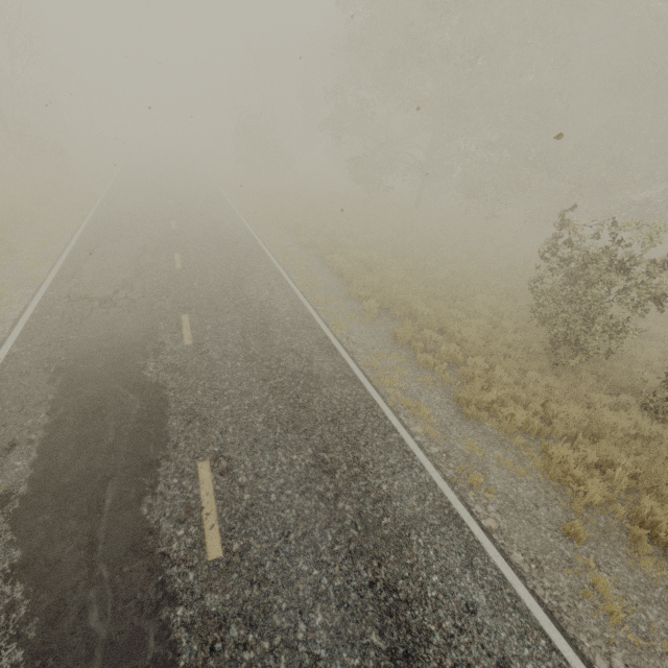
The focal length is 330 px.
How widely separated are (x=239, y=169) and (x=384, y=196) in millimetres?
15190

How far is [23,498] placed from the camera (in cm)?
459

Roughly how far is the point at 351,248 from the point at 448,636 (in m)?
13.9

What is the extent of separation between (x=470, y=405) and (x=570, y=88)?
2598 centimetres

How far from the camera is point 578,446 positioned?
21.6 ft

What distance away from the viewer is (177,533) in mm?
4387

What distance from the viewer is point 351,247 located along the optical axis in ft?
54.0

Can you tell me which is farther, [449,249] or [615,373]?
[449,249]

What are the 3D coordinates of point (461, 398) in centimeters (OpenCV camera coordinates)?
(289, 145, 756)

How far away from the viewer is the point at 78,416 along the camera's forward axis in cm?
584

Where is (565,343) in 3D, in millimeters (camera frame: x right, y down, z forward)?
(6208, 266, 8969)

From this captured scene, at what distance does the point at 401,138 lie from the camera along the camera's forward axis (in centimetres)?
2750

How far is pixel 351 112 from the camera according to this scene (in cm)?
2294

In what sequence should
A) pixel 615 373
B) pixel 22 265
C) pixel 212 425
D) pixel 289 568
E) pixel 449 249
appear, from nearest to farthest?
pixel 289 568 < pixel 212 425 < pixel 615 373 < pixel 22 265 < pixel 449 249

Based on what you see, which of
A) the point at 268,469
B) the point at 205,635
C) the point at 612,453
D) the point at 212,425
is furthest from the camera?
the point at 612,453

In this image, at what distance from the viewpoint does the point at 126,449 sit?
5.38m

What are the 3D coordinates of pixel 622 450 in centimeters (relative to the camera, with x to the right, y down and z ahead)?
(565, 228, 654)

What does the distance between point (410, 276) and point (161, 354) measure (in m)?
10.6

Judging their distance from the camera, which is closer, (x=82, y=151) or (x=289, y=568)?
(x=289, y=568)

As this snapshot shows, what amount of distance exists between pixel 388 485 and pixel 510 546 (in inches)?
76.7

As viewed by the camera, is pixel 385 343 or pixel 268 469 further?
pixel 385 343

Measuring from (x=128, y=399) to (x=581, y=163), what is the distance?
1053 inches
